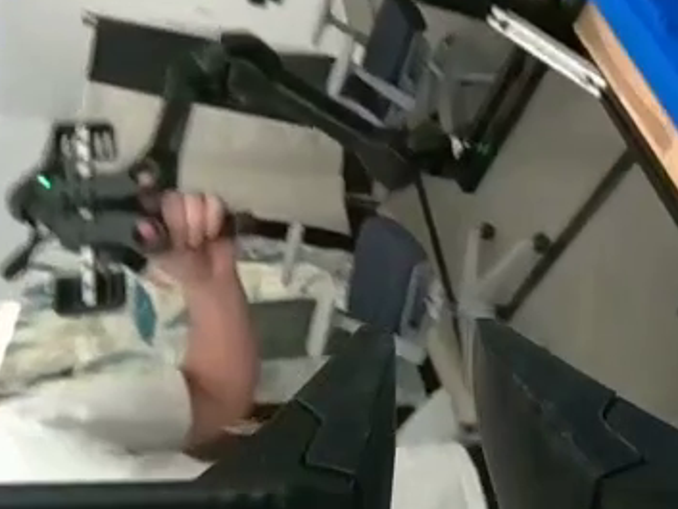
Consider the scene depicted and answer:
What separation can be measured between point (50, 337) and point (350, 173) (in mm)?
1609

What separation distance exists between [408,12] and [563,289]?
1254 millimetres

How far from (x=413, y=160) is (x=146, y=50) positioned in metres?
2.868

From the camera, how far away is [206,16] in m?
3.448

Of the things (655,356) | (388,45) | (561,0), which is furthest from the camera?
(388,45)

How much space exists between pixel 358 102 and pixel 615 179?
115.8cm

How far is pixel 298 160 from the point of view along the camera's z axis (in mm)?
3286

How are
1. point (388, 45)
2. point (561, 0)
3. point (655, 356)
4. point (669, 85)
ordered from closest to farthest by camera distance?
point (669, 85), point (561, 0), point (655, 356), point (388, 45)

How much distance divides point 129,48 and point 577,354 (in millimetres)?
2735

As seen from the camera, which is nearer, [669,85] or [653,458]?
[653,458]

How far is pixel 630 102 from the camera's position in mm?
613

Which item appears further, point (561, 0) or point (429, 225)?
point (429, 225)

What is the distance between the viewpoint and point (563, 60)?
26.60 inches

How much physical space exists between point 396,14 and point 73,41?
6.899 ft

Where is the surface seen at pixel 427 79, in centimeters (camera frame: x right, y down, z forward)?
(37.5, -73.8, 260.8)

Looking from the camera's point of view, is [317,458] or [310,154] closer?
[317,458]

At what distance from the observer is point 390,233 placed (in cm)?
199.1

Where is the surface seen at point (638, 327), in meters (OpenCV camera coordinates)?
(0.734, 0.179, 1.486)

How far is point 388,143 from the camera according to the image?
33.04 inches

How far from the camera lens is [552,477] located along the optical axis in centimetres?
7.2

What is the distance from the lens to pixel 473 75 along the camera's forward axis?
253.7 centimetres

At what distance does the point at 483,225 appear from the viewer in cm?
236.4

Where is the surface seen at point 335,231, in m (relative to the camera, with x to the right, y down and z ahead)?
(-0.013, -0.114, 3.064)
